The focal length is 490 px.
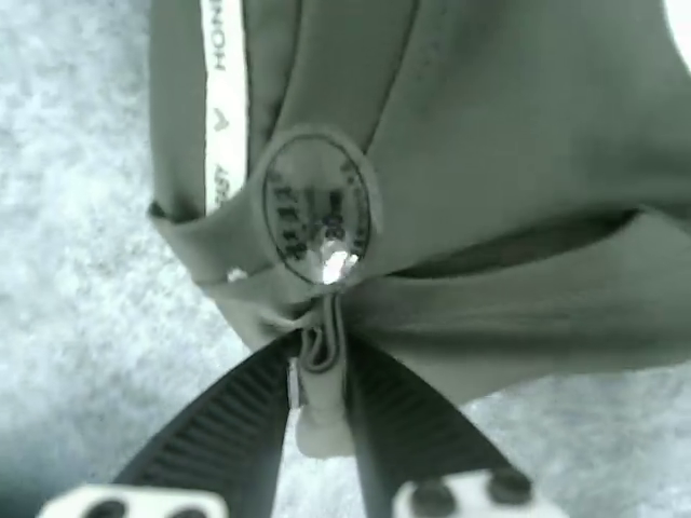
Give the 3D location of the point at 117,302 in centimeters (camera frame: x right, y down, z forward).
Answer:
(-6.4, 1.2, 13.9)

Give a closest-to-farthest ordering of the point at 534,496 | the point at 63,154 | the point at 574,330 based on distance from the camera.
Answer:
the point at 534,496, the point at 63,154, the point at 574,330

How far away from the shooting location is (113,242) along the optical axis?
0.13 m

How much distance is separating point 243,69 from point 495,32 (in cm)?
5.4

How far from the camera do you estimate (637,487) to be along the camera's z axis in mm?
203

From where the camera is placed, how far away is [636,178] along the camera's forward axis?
0.407 feet

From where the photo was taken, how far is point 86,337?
0.14m

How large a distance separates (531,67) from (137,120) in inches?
3.56

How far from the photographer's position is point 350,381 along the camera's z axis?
0.377 ft

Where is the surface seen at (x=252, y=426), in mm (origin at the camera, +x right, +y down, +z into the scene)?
(-18, 33, 96)

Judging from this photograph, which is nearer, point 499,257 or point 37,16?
point 37,16

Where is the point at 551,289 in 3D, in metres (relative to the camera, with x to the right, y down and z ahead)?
(0.058, 0.008, 0.136)

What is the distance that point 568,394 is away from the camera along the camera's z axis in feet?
0.56

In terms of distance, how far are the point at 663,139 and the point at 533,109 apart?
3.5cm

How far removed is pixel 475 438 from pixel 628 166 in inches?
3.18

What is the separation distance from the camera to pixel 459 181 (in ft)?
0.39

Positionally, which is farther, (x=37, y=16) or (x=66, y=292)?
(x=66, y=292)

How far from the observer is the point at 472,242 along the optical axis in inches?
5.07

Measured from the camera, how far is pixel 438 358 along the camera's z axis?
5.63 inches

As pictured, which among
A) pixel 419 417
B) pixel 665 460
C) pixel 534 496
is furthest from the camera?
pixel 665 460

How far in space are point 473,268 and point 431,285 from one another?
1.3cm

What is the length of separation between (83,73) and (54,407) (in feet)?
0.35

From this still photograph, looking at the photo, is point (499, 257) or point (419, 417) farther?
point (499, 257)
